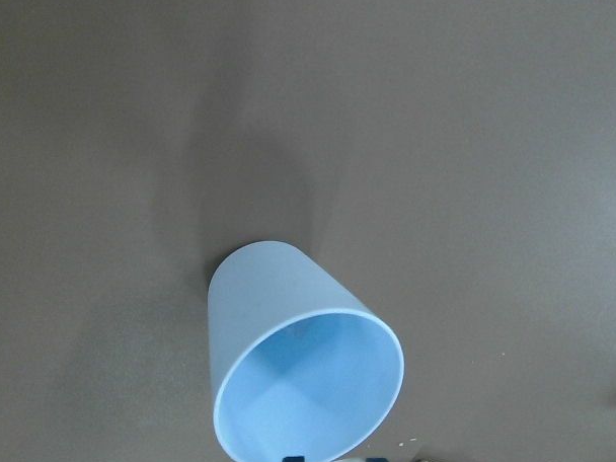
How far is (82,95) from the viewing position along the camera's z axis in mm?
185

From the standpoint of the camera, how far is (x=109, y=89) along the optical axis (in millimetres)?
188

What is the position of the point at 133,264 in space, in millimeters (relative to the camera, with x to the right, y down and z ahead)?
(-82, 16, 220)

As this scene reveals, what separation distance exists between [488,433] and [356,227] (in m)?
0.232

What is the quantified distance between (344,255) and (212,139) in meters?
0.096

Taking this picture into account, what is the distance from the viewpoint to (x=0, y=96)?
17.6cm

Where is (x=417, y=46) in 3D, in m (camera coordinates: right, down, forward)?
(0.052, -0.087, 0.224)

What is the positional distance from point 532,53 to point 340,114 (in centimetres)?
11.0

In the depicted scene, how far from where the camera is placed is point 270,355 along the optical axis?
24.2cm

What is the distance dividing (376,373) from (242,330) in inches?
2.62

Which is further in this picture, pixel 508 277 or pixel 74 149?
pixel 508 277

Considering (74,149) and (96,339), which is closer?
(74,149)

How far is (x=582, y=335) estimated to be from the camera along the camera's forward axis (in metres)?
0.362

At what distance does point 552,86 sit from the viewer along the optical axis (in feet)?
0.850

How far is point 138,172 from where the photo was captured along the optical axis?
0.204m

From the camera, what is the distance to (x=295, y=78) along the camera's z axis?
0.691ft

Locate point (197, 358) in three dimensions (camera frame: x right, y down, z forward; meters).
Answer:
(-0.060, 0.069, 0.253)

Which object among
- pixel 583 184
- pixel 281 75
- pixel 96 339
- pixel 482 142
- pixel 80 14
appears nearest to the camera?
pixel 80 14

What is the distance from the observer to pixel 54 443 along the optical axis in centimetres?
24.4

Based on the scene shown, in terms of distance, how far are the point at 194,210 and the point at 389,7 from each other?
127mm

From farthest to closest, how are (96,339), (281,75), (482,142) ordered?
(482,142) → (96,339) → (281,75)
